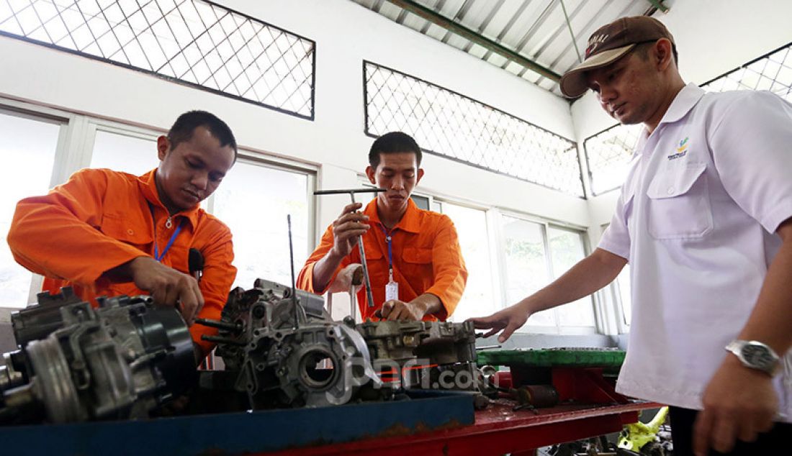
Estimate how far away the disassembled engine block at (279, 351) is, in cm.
75.5
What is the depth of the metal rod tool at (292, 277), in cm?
87.5
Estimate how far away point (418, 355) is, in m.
1.02
